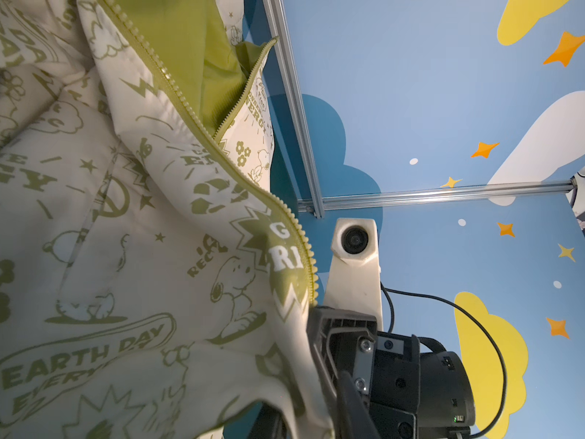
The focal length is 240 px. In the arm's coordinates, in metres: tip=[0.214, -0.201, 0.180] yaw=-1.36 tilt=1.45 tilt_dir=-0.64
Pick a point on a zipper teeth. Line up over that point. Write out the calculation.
Zipper teeth: pixel (138, 40)
Spot straight below the gripper: (19, 375)
Error right in the picture ≈ -0.006 m (measured in the arm's xy plane; from this camera angle, the point appears right of the landing spot)
Error up in the picture ≈ 0.169 m
Picture right, in the arm's axes = (cos(yaw), sin(yaw)) = (cos(-1.36), sin(-1.36)) = (0.209, -0.978)
Picture up, in the arm's axes = (-sin(yaw), cos(yaw)) = (0.978, 0.209)
Move = error right × picture right + error up × picture up = -0.006 × (0.209, -0.978) + 0.169 × (0.978, 0.209) = (0.164, 0.041) m
Goal = tip + move = (0.214, -0.201) + (0.164, 0.041) = (0.378, -0.160) m
Distance to move = √(0.164² + 0.041²) = 0.169 m
Lined up before moving (within 0.02 m)? 0.169 ≥ 0.02, so no
